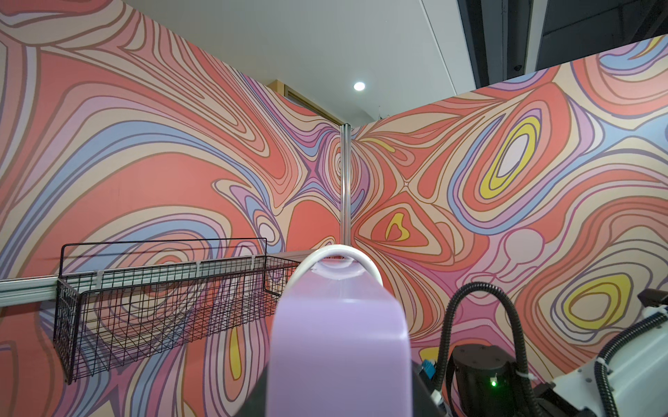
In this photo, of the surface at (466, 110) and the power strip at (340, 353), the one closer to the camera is the power strip at (340, 353).
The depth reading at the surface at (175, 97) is 528 mm.
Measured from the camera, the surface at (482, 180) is 715 mm away.
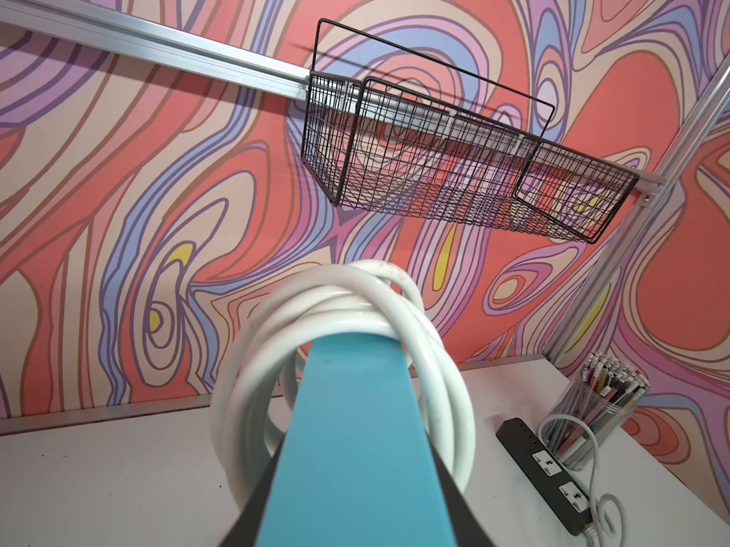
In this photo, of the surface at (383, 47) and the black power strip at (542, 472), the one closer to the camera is the surface at (383, 47).
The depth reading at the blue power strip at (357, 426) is 71 mm.
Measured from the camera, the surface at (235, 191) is 387 mm away.
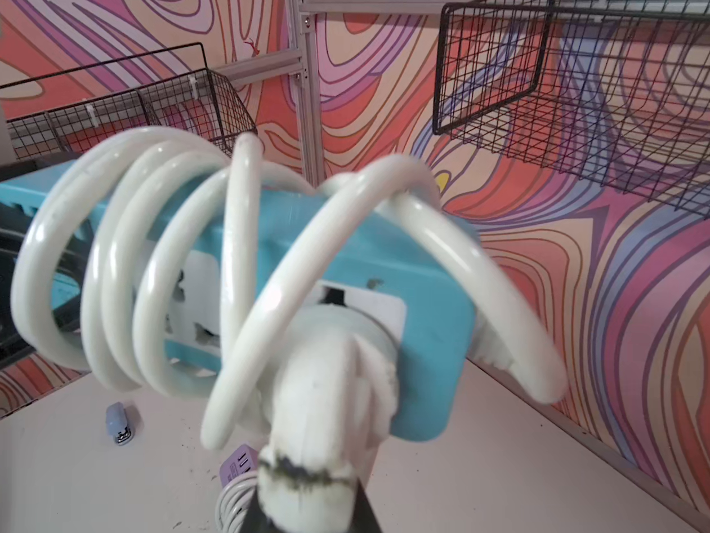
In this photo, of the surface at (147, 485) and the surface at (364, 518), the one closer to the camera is the surface at (364, 518).
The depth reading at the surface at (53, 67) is 465 mm.
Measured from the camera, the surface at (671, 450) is 506 mm away.
